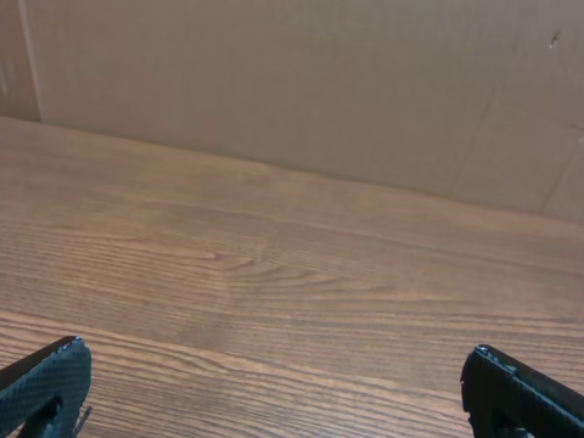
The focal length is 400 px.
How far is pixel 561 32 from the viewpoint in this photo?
50.5cm

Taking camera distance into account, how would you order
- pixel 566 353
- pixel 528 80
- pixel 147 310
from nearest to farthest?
pixel 147 310 < pixel 566 353 < pixel 528 80

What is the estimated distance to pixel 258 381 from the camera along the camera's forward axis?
28.3cm

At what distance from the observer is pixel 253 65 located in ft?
1.83

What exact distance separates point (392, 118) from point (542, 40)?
204mm

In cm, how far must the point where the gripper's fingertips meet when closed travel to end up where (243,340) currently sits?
22.9

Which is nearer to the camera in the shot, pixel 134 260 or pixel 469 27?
pixel 134 260

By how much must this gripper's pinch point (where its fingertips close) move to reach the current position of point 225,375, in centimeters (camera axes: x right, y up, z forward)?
(-4.4, -7.9, 18.7)

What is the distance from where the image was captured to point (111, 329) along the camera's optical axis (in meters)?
0.30

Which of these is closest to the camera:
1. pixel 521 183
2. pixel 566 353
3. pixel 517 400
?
pixel 517 400

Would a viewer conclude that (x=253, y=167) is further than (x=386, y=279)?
Yes

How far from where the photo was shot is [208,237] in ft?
1.40

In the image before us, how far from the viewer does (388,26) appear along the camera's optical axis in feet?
1.70

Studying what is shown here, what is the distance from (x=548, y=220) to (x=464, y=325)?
0.35 metres

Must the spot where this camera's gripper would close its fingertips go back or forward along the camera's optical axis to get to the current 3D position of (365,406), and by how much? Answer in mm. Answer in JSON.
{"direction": "forward", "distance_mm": 185}

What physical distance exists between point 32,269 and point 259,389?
228mm

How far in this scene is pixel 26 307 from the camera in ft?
0.99

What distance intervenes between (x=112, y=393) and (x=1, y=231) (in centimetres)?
23.0

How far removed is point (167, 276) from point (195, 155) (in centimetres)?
29.8

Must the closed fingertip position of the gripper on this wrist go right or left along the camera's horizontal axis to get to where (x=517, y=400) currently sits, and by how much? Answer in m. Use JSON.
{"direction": "right", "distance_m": 0.047}

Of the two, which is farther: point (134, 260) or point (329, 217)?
point (329, 217)

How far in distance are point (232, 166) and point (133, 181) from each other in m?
0.15

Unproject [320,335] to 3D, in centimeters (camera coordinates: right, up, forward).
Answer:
(2.4, -9.8, 33.3)

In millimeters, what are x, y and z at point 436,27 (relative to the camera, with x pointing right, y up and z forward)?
(186, 248, 513)

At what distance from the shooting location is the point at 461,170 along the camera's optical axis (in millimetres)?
609

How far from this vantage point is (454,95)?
55.4cm

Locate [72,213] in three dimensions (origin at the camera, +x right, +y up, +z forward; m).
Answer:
(-0.240, 0.006, 0.423)
